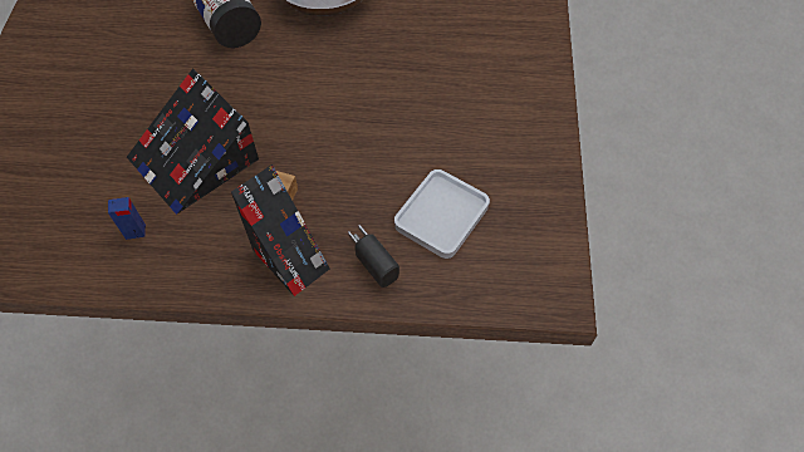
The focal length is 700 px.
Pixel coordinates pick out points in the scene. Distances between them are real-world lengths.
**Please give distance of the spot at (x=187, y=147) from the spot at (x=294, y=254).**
Roughly 180 mm.

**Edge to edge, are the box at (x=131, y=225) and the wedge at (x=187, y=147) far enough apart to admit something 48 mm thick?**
No.

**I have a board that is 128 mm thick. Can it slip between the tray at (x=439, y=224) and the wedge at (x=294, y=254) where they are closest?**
No.

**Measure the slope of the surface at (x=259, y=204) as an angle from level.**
Roughly 57°.

